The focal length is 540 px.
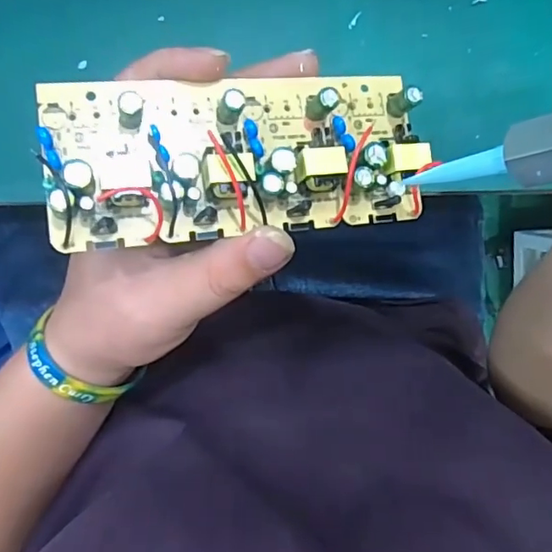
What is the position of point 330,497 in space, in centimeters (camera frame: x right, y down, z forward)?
(2.3, 9.3, 23.5)

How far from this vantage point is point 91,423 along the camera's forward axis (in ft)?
0.929

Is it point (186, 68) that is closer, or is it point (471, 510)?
point (186, 68)

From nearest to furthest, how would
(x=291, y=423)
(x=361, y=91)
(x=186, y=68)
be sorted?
(x=186, y=68) → (x=361, y=91) → (x=291, y=423)

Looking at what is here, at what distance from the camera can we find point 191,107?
19.3 centimetres

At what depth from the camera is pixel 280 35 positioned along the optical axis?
270mm

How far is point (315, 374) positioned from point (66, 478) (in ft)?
0.461

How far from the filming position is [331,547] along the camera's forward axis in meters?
0.216

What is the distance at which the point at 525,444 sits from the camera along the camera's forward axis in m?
0.254

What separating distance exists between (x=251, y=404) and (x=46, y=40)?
25.1 centimetres

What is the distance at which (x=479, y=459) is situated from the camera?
0.250 m

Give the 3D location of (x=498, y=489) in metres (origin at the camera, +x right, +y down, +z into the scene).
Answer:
(0.094, 0.090, 0.237)

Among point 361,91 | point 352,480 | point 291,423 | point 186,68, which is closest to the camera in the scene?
point 186,68

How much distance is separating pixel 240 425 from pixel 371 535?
7.8 centimetres

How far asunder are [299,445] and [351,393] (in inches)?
1.70

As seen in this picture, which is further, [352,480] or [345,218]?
[352,480]

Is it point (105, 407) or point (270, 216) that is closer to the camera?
point (270, 216)

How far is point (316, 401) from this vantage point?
278 mm

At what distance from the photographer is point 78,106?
0.182 meters

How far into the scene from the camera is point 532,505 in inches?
9.02

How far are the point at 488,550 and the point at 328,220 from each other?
0.140 meters

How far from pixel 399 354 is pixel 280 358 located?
6.6cm

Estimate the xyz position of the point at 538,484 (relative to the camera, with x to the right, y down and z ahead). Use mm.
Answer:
(110, 87, 236)
